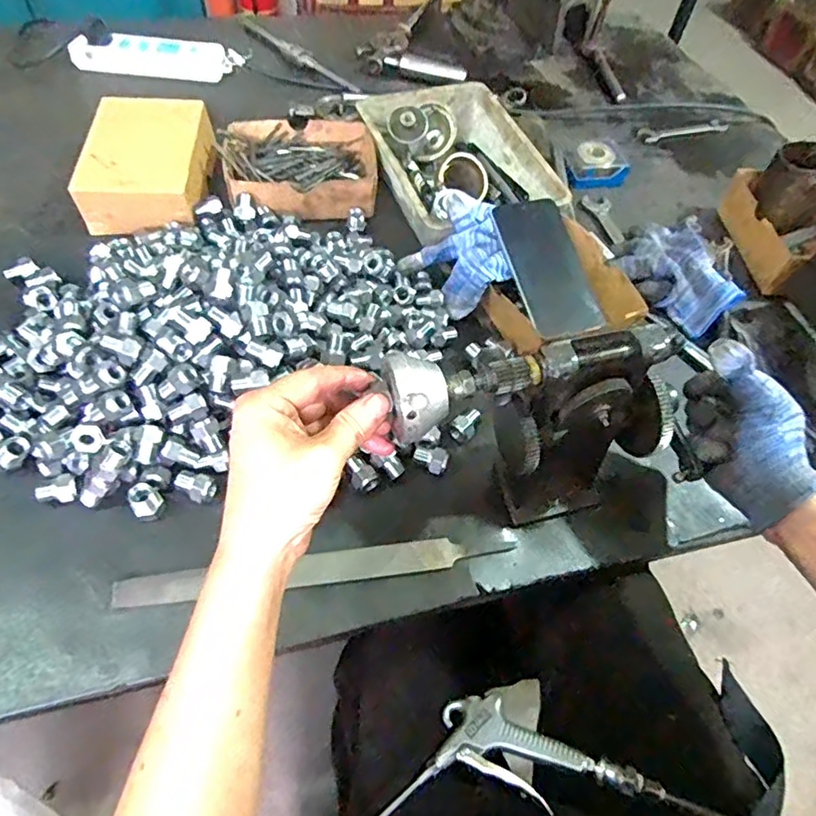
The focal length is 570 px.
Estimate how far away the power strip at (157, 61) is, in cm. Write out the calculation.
Endpoints: (67, 48), (242, 65)
True span ≈ 24.6 cm
Span in the image = sqrt((242 - 67)^2 + (65 - 48)^2) = 176 px
Depth = focal length * true span / span in the image = 570 * 24.6 / 176 = 79.7 cm
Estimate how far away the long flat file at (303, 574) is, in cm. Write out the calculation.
Endpoints: (111, 596), (514, 544)
True span ≈ 31.0 cm
Span in the image = sqrt((514 - 111)^2 + (596 - 544)^2) = 406 px
Depth = focal length * true span / span in the image = 570 * 31.0 / 406 = 43.5 cm
